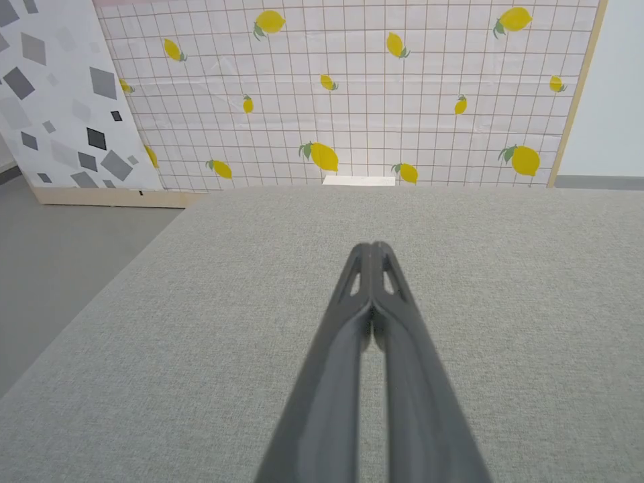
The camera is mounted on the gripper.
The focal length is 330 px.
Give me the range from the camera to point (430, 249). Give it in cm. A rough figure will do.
Roughly 33 cm.

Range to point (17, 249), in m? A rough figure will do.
It's about 1.14 m away.

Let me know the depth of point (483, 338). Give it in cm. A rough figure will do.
Approximately 24 cm.

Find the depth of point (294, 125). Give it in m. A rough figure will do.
Looks like 0.93 m.

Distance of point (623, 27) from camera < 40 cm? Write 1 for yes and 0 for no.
0

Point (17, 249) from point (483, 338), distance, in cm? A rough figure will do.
I get 143 cm.

